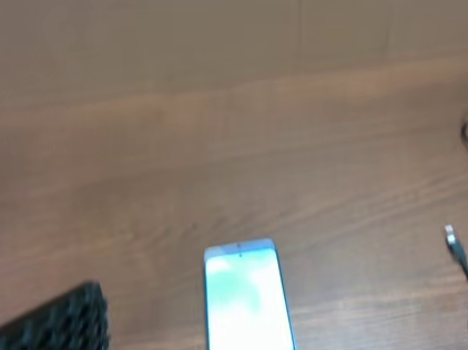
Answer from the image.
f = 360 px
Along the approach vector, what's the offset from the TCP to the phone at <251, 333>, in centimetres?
Something like 15.4 cm.

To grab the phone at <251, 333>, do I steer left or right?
From what I can see, left.

